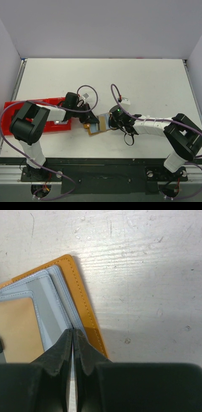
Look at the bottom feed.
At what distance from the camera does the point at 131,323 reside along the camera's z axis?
147 millimetres

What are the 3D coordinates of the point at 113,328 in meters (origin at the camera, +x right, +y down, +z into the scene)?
(0.010, 0.015, 0.151)

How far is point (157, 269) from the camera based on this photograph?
0.444 ft

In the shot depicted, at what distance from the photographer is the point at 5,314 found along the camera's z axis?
14.7 cm

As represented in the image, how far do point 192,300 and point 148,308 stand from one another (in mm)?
29

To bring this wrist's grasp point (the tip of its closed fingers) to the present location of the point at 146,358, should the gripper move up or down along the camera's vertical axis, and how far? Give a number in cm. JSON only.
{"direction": "down", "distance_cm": 1.9}

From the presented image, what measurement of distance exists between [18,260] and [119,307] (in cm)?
10.1

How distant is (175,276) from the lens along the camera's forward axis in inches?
5.28

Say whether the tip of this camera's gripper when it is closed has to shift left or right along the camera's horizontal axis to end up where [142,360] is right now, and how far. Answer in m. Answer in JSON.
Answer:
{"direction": "right", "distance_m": 0.056}

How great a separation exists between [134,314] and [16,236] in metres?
0.123

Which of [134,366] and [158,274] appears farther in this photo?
[158,274]

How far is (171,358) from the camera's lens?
146 mm

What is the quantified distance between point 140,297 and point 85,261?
5.1 centimetres

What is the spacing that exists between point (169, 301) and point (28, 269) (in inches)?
4.71

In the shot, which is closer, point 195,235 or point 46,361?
point 46,361

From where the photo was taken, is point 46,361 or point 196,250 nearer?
point 46,361

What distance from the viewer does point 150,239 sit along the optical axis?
0.435 ft

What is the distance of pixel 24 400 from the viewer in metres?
0.028

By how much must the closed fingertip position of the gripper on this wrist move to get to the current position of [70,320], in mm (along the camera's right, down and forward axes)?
(-2, -10, 1)

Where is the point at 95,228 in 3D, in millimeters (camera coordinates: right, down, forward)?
(-5, -63, 139)

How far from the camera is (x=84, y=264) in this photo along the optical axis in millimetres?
146

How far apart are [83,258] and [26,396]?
13.0 cm

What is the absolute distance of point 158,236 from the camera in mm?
131

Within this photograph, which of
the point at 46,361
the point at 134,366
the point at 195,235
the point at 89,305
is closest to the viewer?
the point at 134,366

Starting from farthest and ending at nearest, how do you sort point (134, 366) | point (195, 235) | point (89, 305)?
point (89, 305), point (195, 235), point (134, 366)

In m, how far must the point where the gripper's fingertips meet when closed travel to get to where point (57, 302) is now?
0.027

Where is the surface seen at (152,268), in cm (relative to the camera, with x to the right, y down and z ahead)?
(3.6, -3.0, 13.6)
